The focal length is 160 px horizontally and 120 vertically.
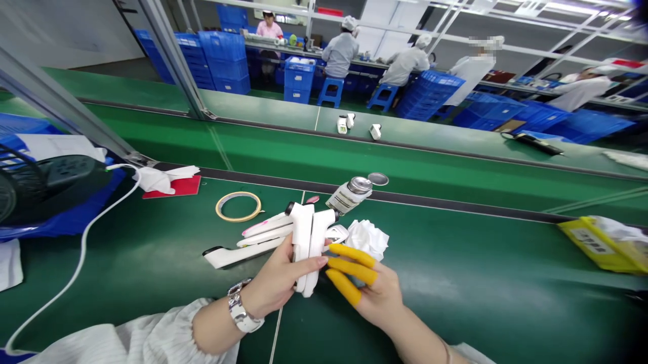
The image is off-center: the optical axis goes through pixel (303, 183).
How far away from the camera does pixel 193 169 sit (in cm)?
39.4

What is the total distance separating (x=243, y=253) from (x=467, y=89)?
3.908 metres

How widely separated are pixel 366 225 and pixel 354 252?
0.151 meters

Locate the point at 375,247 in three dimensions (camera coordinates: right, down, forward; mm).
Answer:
(139, 166, 308)

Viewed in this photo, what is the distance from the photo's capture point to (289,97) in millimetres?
2482

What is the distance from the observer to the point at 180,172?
15.02 inches

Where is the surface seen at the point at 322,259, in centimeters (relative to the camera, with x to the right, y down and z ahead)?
(2.3, 13.0, 20.3)

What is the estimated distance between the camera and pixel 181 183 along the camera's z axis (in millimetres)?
365

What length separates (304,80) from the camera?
2205 millimetres

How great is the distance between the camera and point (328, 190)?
38.4 centimetres

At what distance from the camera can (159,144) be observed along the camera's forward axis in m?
0.634

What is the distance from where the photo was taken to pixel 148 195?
1.109ft

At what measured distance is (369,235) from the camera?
0.304m

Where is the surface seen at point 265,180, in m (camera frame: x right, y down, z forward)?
(-0.097, -0.010, 0.398)
